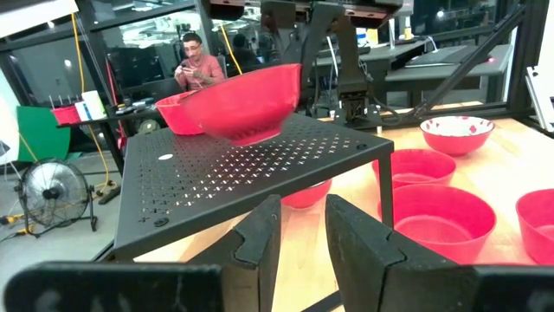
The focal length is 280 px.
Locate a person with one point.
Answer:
[201,63]

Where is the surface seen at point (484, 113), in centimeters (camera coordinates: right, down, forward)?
(48.6, -10.7, 65.7)

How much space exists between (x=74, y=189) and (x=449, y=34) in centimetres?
308.8

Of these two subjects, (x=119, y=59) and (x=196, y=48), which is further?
(x=119, y=59)

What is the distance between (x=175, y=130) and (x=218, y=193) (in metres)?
0.229

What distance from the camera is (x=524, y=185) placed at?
0.414 meters

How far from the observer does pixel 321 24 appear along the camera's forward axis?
0.264m

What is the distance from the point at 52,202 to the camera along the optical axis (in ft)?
5.708

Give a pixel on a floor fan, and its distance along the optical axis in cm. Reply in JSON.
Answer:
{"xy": [52, 195], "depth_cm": 171.9}

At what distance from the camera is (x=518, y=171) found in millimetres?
450

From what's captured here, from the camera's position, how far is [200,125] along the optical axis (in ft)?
0.786

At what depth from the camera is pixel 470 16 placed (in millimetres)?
2442

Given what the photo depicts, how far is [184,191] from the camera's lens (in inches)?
9.00

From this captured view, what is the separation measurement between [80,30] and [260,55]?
1.496 m

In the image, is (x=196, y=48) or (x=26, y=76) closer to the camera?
(x=196, y=48)

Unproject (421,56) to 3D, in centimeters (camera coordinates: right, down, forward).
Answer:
(69.9, -49.7, 136.4)

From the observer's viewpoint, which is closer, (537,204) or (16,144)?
(537,204)

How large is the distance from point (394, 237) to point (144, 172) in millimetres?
268

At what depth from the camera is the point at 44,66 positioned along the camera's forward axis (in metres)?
2.430
